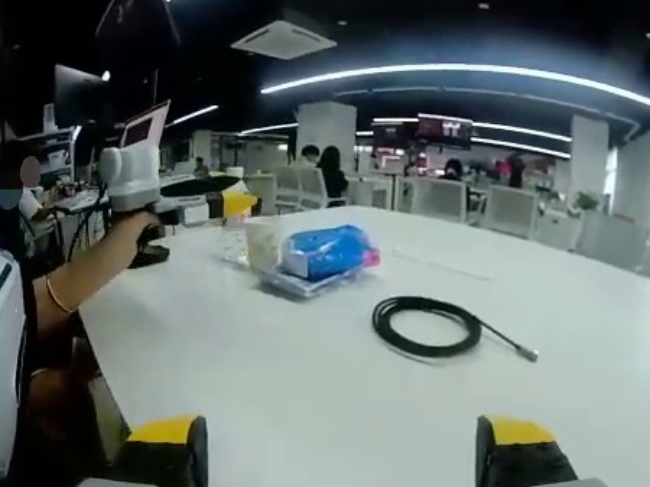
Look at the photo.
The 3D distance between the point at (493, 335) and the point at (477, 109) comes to 597.7 cm.
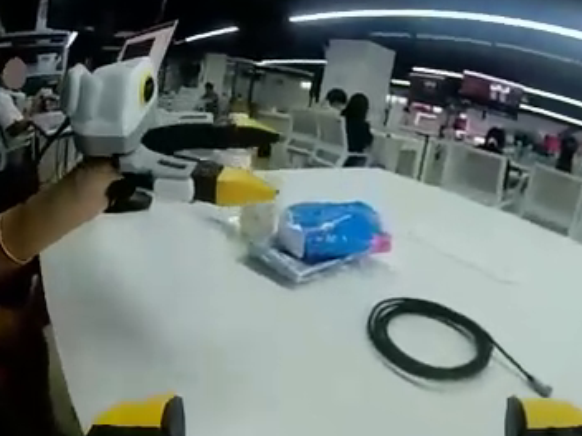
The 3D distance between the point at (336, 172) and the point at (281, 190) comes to 36.7 cm.
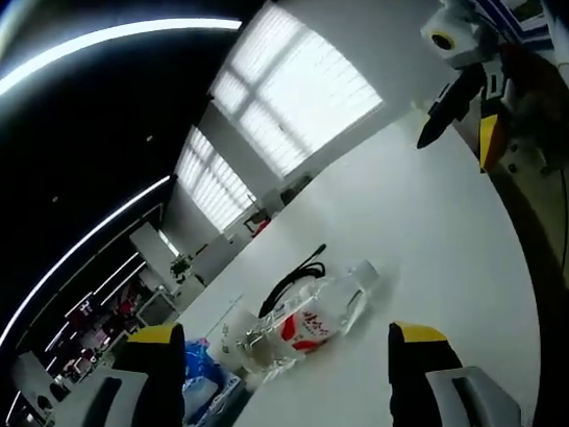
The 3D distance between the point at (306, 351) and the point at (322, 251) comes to 24.6 cm.
